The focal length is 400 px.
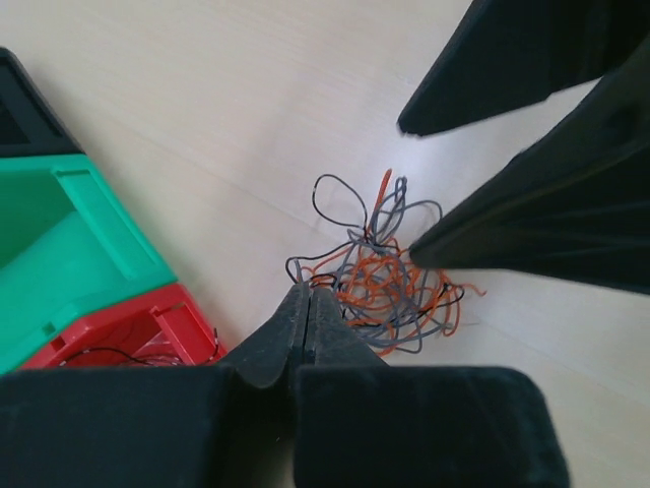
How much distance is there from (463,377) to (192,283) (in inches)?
11.07

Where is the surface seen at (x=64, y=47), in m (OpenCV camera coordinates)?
(-0.229, -0.176, 0.342)

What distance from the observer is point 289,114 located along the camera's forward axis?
1.024 feet

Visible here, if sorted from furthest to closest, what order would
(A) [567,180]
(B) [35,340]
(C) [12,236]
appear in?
1. (C) [12,236]
2. (B) [35,340]
3. (A) [567,180]

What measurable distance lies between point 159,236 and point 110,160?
79 mm

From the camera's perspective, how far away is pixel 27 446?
0.03 metres

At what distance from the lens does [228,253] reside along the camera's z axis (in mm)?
294

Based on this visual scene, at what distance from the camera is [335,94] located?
0.31m

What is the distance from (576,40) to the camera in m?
0.14

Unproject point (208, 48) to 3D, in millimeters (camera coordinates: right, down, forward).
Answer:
(-100, -168, 330)

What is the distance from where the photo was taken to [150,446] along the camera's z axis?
0.101 ft

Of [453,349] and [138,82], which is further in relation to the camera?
[138,82]

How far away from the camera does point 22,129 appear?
10.88 inches

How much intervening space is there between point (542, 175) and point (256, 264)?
0.23 meters

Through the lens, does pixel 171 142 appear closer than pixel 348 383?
No

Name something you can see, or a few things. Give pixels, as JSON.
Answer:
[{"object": "cables", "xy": [387, 279]}]

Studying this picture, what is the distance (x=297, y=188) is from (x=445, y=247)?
191 millimetres

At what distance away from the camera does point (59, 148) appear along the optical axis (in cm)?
27.5
